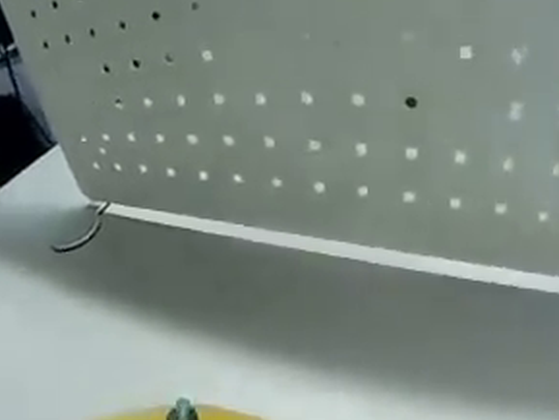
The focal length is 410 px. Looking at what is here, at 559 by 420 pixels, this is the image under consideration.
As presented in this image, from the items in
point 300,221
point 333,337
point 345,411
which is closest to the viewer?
point 345,411

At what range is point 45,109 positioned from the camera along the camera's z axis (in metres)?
0.282

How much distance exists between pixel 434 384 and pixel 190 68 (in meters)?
0.207

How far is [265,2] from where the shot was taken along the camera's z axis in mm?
175

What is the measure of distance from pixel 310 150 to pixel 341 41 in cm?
6.4

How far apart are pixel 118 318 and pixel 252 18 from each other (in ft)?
0.626

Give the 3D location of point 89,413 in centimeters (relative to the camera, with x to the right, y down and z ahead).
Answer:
(-9.4, 10.9, 18.0)

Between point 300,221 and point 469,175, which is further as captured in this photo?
point 300,221

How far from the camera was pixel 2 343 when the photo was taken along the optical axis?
0.724 ft

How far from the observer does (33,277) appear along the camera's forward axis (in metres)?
0.275

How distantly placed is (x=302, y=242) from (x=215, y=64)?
0.416ft

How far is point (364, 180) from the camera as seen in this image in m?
0.219

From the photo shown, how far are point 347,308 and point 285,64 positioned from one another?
0.436ft

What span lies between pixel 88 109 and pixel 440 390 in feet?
0.923

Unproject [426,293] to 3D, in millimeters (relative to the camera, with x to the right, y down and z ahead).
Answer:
(87, 46, 224)

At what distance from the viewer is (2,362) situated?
208mm

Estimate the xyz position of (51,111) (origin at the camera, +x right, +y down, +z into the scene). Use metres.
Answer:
(-0.176, -0.080, 0.280)

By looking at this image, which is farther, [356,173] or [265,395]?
[356,173]

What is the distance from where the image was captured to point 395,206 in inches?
8.67

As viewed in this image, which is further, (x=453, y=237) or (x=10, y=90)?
(x=10, y=90)

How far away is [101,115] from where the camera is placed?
0.858 ft

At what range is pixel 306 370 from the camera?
0.196 m

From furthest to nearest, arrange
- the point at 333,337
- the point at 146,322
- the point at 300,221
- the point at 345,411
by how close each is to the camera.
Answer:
the point at 300,221
the point at 146,322
the point at 333,337
the point at 345,411
